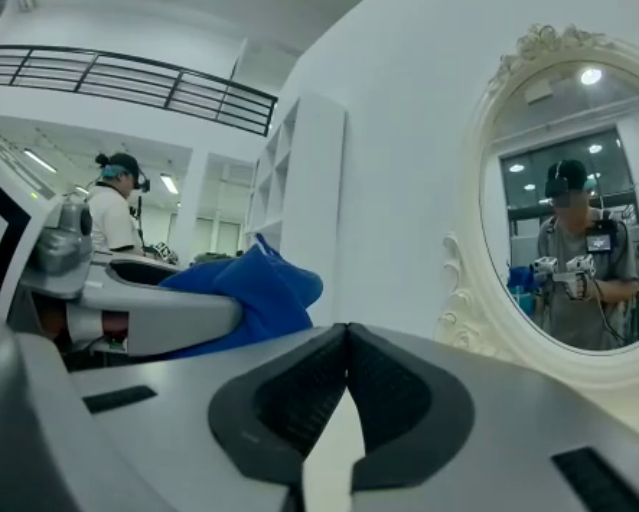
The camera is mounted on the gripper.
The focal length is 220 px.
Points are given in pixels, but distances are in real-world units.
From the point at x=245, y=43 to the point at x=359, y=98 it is 402 cm.
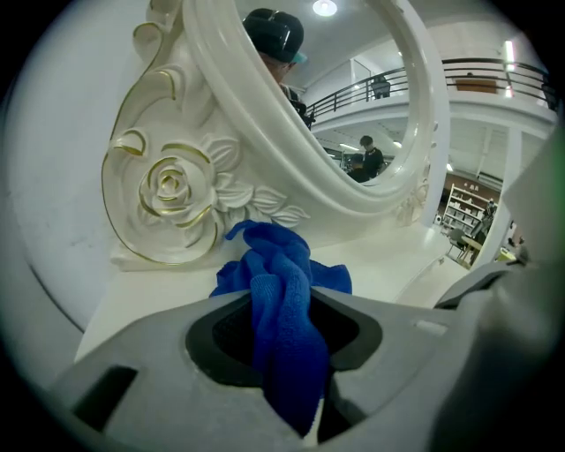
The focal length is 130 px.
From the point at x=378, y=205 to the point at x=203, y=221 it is 24 cm.
